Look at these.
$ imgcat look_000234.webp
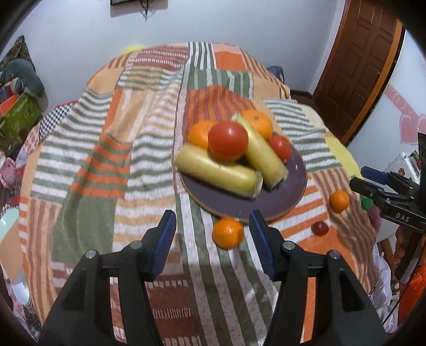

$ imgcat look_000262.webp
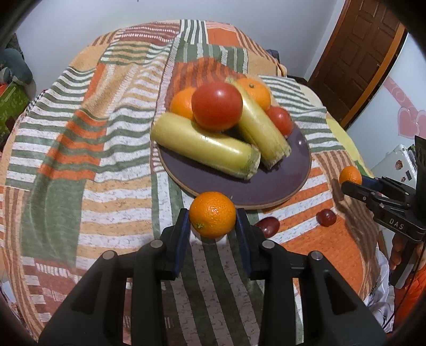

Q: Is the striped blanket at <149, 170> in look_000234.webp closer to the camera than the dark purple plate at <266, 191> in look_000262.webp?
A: no
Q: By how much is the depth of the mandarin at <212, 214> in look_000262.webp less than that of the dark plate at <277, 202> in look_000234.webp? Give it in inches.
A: 3.9
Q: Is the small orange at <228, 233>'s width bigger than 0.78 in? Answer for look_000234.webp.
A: yes
